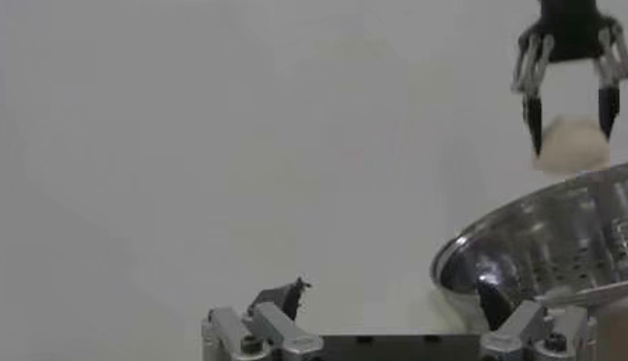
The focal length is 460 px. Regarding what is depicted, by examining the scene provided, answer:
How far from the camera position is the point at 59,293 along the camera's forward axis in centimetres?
67.5

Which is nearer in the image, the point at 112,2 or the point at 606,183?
the point at 606,183

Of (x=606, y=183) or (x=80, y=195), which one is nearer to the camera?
(x=606, y=183)

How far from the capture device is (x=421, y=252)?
68.4 centimetres

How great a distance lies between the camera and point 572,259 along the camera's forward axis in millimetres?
454

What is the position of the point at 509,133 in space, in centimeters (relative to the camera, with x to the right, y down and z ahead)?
(29.7, -7.1, 66.8)

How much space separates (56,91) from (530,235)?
0.629m

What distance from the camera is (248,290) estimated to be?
0.684 m

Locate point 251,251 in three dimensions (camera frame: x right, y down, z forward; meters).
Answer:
(-0.088, 0.102, 0.678)

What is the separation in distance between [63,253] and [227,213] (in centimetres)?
22.7

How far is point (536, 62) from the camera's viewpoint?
0.386 metres

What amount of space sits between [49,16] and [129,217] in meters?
0.283

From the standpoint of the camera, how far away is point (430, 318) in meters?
0.692

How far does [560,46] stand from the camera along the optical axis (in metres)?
0.381

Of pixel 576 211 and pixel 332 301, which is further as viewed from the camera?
pixel 332 301

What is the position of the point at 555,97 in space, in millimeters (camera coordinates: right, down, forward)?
(370, -128, 666)

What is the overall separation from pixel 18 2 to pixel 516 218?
2.238 feet

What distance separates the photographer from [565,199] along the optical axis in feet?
1.570

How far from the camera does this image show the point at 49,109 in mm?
654

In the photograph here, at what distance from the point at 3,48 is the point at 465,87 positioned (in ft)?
2.060

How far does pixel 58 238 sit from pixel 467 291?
1.811 ft
